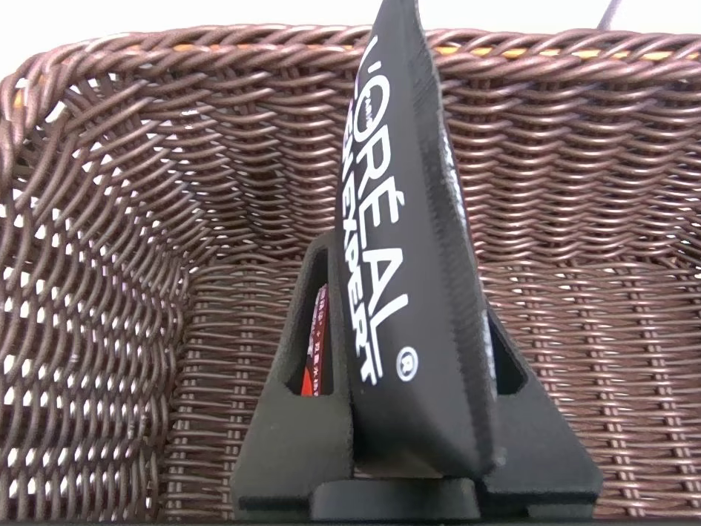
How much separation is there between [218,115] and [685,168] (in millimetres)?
169

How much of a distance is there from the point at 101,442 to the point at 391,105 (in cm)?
15.3

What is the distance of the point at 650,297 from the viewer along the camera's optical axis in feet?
0.695

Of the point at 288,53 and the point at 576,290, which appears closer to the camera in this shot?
the point at 288,53

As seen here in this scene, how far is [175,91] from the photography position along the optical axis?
15.5 cm

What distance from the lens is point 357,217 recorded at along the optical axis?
0.073 meters

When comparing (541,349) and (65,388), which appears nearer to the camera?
(65,388)

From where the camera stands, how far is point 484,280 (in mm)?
218

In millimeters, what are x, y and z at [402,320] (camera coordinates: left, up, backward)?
(-7, -8, -63)

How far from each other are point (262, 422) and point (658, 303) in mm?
199

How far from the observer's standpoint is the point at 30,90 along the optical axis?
0.141m

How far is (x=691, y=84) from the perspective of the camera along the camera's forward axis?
5.75 inches

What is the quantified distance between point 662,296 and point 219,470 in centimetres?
20.1

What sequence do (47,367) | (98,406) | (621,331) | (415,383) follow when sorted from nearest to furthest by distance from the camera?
(415,383) < (47,367) < (98,406) < (621,331)

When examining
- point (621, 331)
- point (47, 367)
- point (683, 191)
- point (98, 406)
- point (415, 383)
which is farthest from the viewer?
point (621, 331)

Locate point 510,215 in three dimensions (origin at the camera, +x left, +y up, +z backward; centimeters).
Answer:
(-6.6, 2.0, -19.9)

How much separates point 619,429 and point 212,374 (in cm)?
16.6

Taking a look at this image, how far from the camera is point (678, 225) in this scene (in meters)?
0.203

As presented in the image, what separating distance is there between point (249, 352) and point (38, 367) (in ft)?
0.273

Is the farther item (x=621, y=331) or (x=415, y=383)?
(x=621, y=331)

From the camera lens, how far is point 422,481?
2.54 inches

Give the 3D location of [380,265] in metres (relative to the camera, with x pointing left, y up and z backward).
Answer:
(-0.004, 0.000, -0.067)

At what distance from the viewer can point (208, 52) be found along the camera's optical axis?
146mm
